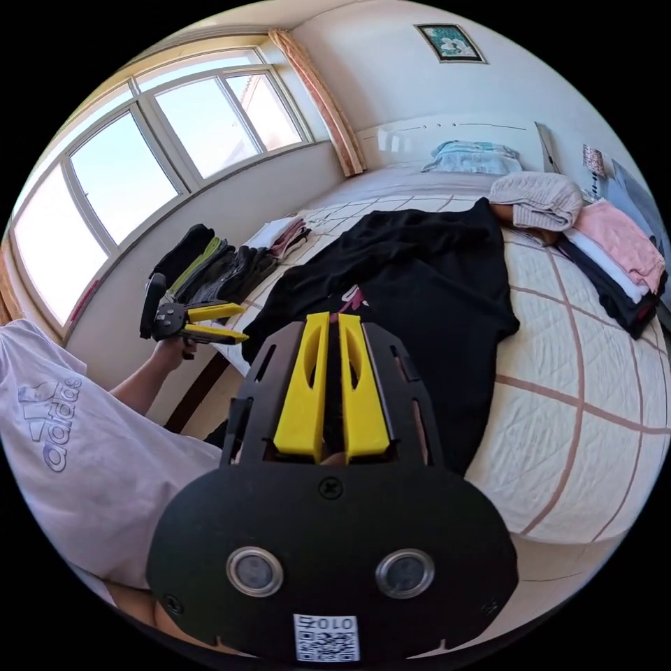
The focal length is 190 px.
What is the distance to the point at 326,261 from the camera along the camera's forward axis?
0.528 meters

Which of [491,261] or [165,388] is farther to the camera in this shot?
[165,388]

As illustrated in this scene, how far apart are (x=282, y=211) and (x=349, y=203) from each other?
2.236 ft

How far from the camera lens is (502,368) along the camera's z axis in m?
0.202

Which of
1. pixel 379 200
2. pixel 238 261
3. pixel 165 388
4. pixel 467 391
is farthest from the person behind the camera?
pixel 165 388

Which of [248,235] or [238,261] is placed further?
[248,235]

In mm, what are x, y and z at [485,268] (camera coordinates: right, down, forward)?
(298, -146, 302)

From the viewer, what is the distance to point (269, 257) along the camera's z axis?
63.7cm

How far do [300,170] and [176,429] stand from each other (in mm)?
2393

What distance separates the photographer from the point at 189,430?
3.848ft

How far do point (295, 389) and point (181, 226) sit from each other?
1.443 m

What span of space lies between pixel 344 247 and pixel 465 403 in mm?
512

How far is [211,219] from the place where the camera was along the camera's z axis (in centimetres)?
98.9

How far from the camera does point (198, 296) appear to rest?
597 millimetres

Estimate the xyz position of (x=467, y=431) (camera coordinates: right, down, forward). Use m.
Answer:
(0.149, 0.099, 0.175)

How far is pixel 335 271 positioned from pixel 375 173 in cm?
175.7

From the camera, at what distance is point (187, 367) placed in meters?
1.191

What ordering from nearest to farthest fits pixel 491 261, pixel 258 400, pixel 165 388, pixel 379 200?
pixel 258 400 < pixel 491 261 < pixel 379 200 < pixel 165 388

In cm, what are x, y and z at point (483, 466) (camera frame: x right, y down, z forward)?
(16.8, 14.0, 15.6)

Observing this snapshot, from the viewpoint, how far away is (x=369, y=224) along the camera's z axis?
57.4 centimetres

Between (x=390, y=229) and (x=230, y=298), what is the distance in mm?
527

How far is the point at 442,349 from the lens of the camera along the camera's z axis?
0.247m

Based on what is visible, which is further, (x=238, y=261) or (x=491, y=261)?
(x=238, y=261)
